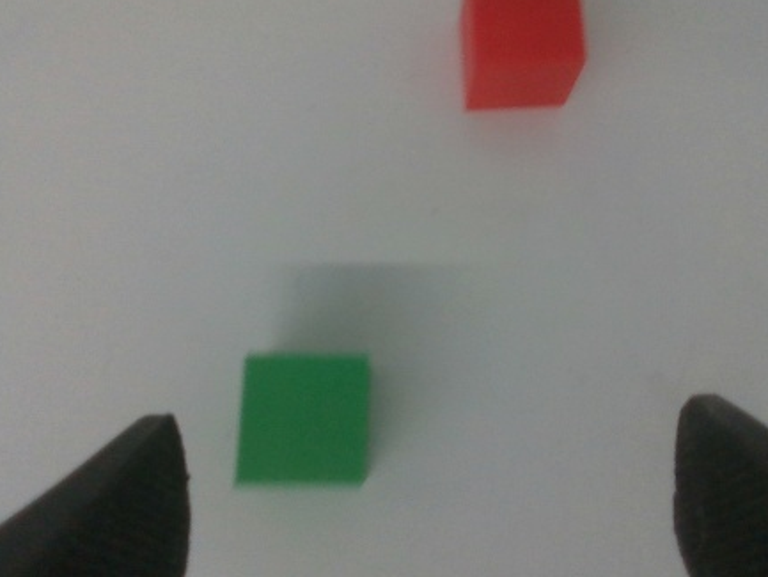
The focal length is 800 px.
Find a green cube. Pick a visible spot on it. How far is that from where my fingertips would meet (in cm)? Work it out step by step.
Where the fingertips would meet: pixel (439, 467), depth ≈ 11.9 cm
Green cube: pixel (304, 418), depth ≈ 31.2 cm
Forward = object depth - fingertip depth = 31.2 - 11.9 = 19.3 cm
Right of the fingertips ≈ -4.6 cm
Down from the fingertips ≈ 3.1 cm
Distance = sqrt(forward^2 + right^2 + down^2) = sqrt(19.3^2 + (-4.6)^2 + 3.1^2) = 20.1 cm
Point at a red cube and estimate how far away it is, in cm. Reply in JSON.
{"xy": [522, 15], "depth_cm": 35.1}
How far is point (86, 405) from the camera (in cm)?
36.0
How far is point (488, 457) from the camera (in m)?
0.358
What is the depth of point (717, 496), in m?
0.104
